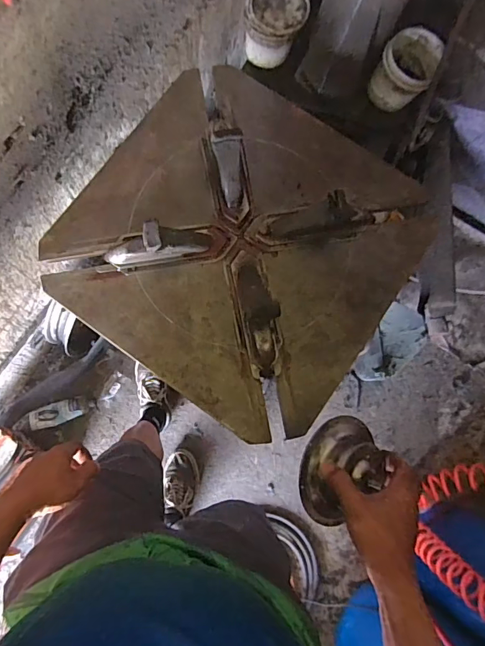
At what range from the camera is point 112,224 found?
30.12 inches

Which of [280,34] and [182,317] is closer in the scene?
[182,317]

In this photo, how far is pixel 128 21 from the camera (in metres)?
0.818

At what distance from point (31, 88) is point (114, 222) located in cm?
24.4

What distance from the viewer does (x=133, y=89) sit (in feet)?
3.140

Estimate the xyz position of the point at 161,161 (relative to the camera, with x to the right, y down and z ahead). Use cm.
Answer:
(-15.5, -29.9, 80.2)

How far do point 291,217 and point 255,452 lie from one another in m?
0.881

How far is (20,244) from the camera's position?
0.889m

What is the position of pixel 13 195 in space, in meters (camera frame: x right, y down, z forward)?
(-0.426, -0.236, 0.763)

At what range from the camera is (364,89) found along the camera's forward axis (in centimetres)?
106.2

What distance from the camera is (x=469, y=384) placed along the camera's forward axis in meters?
1.615

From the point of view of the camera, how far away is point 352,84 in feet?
3.402

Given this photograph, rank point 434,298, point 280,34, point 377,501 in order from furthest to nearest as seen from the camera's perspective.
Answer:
1. point 434,298
2. point 280,34
3. point 377,501

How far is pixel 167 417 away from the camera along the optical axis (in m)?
1.303

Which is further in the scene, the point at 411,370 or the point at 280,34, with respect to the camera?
the point at 411,370

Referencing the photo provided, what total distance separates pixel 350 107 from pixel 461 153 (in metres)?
0.587

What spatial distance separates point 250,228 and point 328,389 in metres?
0.316

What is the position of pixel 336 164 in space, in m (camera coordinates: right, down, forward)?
(0.169, -0.295, 0.849)

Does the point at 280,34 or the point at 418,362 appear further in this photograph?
the point at 418,362

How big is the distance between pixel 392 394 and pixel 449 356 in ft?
0.833

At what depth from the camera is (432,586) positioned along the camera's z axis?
47.84 inches

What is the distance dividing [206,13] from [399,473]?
3.707 feet

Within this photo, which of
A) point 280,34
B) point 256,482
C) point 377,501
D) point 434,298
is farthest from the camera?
point 256,482
